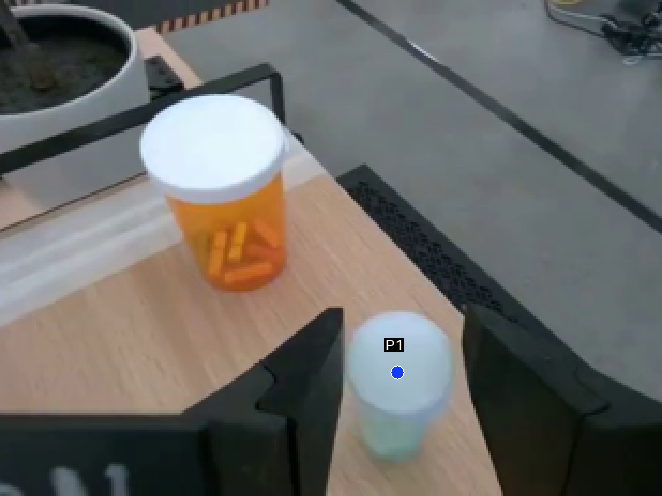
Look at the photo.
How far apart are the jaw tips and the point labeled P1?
19 millimeters
